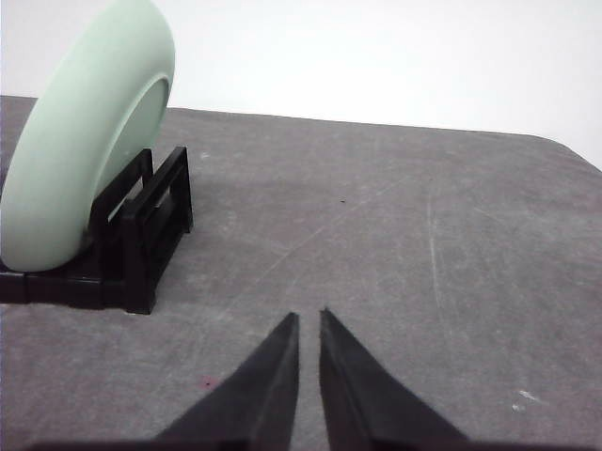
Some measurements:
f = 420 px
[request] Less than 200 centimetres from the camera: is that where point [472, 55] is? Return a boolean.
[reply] true
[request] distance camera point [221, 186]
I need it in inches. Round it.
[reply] 18 inches, roughly.
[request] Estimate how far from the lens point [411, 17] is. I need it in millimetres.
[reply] 629 millimetres or so.
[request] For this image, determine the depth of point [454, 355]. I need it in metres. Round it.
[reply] It's 0.28 metres away.
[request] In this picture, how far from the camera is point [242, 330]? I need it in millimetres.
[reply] Estimated at 288 millimetres.
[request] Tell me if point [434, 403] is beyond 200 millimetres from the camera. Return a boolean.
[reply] true
